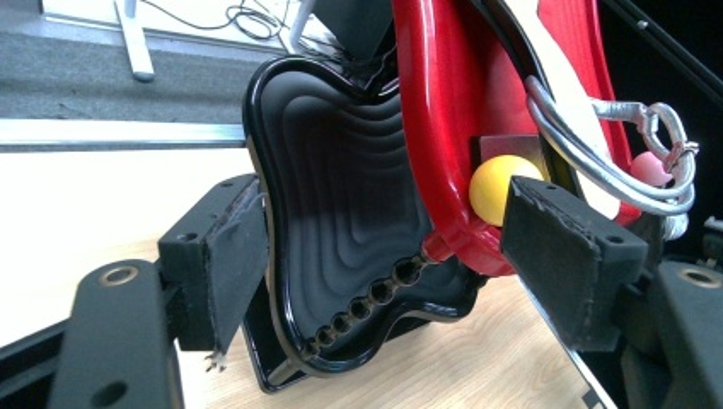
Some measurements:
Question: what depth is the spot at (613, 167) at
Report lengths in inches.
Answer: About 5 inches.

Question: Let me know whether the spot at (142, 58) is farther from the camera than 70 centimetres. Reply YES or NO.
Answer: YES.

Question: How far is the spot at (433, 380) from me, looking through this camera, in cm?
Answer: About 49 centimetres.

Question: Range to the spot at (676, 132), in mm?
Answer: About 163 millimetres.

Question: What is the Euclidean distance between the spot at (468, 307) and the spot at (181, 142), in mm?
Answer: About 1173 millimetres.

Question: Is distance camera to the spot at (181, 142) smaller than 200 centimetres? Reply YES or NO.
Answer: YES.

